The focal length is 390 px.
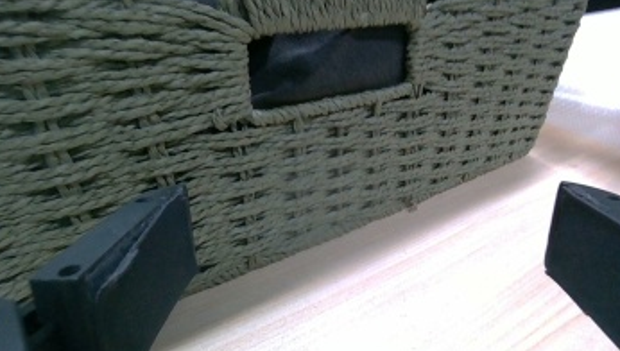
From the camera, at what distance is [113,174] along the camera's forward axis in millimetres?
133

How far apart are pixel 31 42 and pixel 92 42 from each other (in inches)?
0.55

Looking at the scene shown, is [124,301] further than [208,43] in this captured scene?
No

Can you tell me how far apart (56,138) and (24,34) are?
0.03m

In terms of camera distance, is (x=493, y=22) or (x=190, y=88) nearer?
(x=190, y=88)

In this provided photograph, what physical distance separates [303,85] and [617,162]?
28.6 centimetres

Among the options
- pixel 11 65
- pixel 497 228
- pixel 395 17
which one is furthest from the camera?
pixel 497 228

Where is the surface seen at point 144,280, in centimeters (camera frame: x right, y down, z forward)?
(-3.0, 1.9, 7.3)

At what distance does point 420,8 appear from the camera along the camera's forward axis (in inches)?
6.54

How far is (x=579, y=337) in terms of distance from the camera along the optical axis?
16.3 centimetres

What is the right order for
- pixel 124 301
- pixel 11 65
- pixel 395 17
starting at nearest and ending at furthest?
pixel 124 301, pixel 11 65, pixel 395 17

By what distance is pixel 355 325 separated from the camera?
0.538 feet

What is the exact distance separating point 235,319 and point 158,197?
9.4cm

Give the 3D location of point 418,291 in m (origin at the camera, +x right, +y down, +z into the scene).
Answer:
(0.051, 0.055, 0.181)

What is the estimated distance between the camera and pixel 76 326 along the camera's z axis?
6.0 cm

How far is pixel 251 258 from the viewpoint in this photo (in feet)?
0.59

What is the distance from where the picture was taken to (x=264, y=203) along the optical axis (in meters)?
0.17

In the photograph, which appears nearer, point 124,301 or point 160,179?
point 124,301

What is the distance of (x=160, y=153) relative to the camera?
0.14m

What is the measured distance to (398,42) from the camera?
0.563 feet

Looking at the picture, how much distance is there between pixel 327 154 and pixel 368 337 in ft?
0.26

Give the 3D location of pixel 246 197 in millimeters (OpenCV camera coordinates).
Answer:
(-26, 9, 164)

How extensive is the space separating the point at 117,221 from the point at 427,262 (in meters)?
0.16
